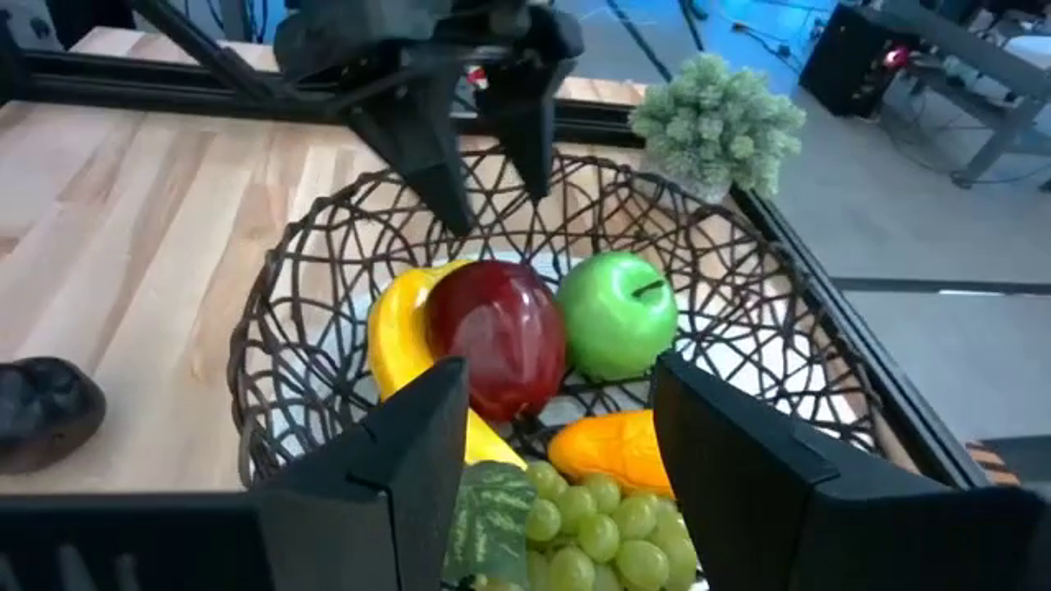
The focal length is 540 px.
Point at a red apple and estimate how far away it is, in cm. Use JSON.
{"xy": [490, 312], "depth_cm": 28.6}
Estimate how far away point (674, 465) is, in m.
0.094
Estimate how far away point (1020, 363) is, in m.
1.718
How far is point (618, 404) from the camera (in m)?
0.353
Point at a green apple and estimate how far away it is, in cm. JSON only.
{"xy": [614, 296], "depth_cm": 32.3}
